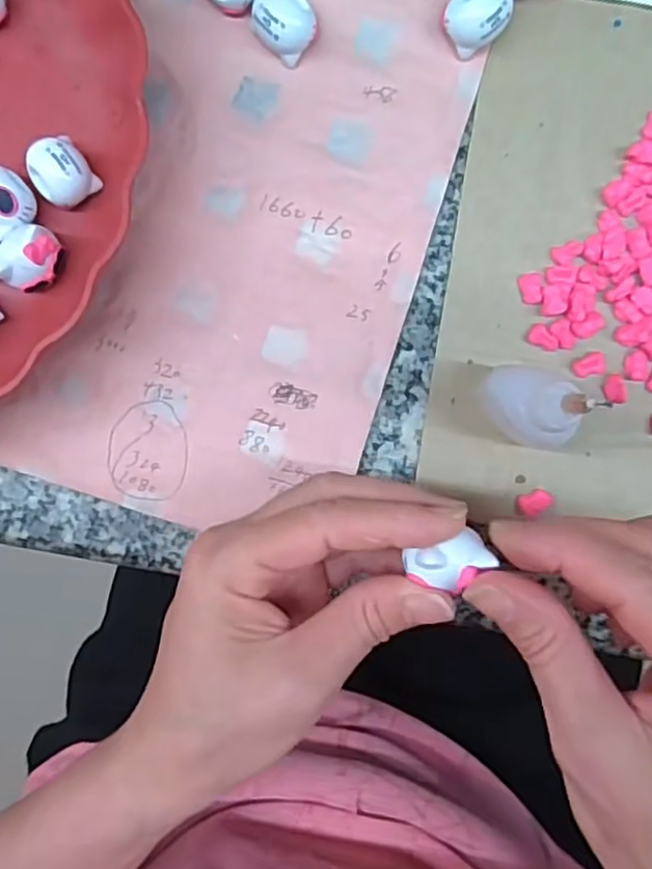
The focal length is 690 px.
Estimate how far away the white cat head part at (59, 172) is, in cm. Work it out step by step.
Edge pixels: (36, 141), (81, 203)
Actual size ≈ 3.1 cm
Size in pixels = √((81 − 36)² + (203 − 141)²) = 77 px
Depth = focal length × actual size / size in pixels = 690 × 3.1 / 77 = 27.8 cm
